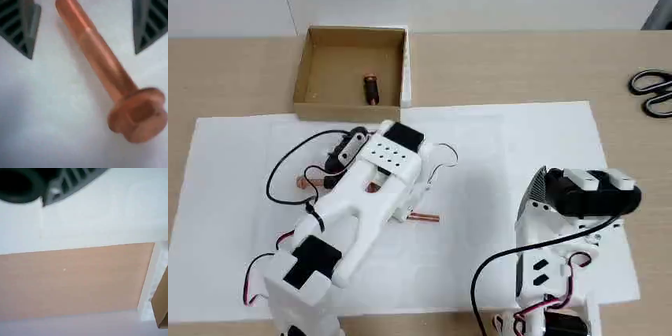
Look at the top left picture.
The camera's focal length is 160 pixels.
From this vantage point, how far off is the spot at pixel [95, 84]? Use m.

0.152 m, roughly.

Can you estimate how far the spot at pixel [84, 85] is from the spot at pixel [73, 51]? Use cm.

The distance is about 3.5 cm.

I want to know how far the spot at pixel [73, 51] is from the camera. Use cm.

The depth is 14.1 cm.

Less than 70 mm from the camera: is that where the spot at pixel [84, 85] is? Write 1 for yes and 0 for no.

0

